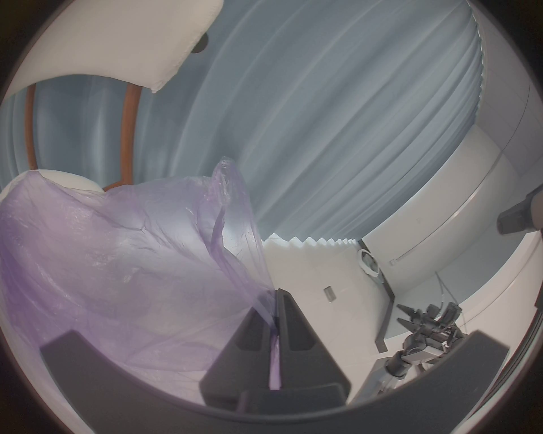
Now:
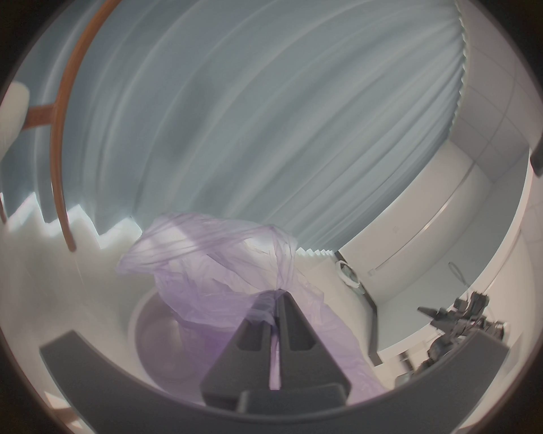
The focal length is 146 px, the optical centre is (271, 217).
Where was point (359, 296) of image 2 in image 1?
[378, 285]
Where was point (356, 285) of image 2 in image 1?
[376, 274]
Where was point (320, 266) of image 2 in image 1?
[341, 255]
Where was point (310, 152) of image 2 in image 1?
[321, 166]
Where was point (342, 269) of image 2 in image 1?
[363, 258]
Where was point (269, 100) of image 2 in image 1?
[280, 135]
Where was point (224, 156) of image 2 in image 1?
[250, 179]
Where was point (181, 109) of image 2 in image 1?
[213, 156]
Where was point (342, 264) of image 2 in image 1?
[363, 252]
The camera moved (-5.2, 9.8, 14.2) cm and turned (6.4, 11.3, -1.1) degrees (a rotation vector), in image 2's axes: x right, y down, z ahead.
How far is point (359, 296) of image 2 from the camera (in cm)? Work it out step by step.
In image 1: (378, 285)
Lens distortion: too large to triangulate
Depth ≈ 159.4 cm
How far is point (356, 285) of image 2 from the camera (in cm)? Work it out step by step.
In image 1: (376, 274)
Lens distortion: too large to triangulate
Depth ≈ 155.8 cm
